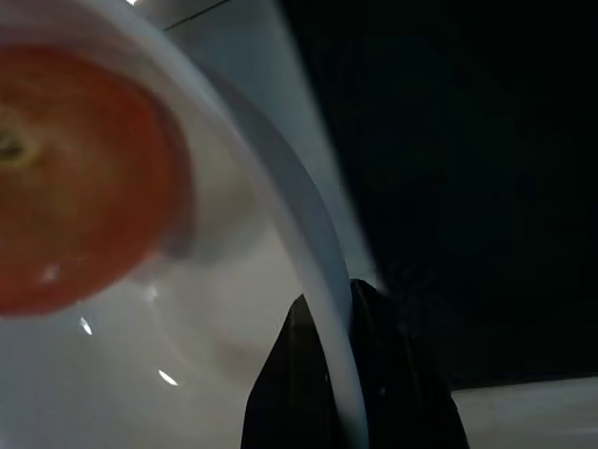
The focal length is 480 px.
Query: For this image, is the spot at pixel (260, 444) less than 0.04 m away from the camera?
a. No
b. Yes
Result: a.
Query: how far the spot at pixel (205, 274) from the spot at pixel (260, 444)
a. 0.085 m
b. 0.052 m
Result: a.
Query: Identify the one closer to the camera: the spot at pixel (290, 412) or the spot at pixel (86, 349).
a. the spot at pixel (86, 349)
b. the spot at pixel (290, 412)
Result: b.
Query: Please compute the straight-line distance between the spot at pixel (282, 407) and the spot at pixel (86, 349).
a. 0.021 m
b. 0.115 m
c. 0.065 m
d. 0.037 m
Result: b.
